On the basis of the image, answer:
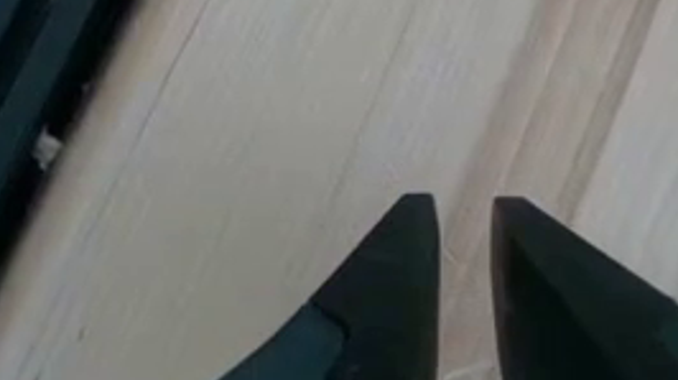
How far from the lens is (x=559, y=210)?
162 millimetres

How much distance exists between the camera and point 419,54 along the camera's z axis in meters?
0.16

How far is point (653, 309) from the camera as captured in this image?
0.235 ft

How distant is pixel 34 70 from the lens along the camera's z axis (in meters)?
0.16

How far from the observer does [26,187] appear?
0.16 m

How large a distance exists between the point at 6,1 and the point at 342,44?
2.54 inches

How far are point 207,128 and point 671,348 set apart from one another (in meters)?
0.11

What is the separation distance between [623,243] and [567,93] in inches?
1.24

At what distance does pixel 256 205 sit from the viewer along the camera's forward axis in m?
0.16

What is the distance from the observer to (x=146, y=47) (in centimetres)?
16.4

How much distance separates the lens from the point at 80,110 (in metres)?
0.16

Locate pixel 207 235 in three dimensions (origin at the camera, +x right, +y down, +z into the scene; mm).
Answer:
(-25, 8, 162)

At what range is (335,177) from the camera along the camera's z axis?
0.532 ft

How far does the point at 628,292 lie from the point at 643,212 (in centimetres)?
9.3

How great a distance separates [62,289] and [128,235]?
0.01 m

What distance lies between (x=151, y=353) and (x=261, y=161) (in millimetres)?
41

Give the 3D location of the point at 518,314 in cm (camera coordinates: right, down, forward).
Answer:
(2.0, 1.3, 9.1)

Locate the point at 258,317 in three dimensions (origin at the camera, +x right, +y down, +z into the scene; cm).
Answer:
(-1.5, 2.3, 16.2)
